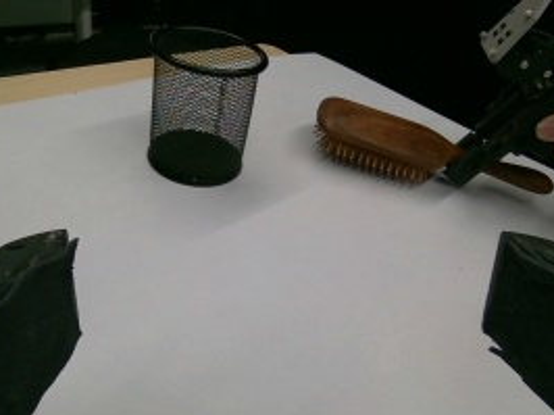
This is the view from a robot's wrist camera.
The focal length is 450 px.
- If something is placed just left of the wooden hairbrush in the picture, is it on the side of the wooden hairbrush that faces the cup? Return JSON.
- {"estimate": "yes"}
- In the camera image, which way does the gripper travel when it goes straight from the wooden hairbrush over to the cup: right or left? Return JSON.
- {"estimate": "left"}
